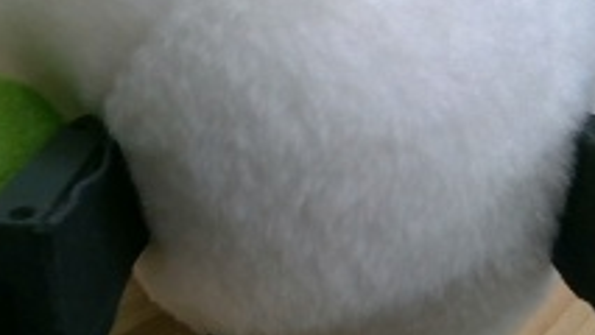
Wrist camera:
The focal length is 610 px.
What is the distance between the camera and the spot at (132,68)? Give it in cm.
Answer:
8.0 centimetres
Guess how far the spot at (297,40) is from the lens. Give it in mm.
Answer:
74 millimetres
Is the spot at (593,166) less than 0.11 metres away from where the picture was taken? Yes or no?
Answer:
yes
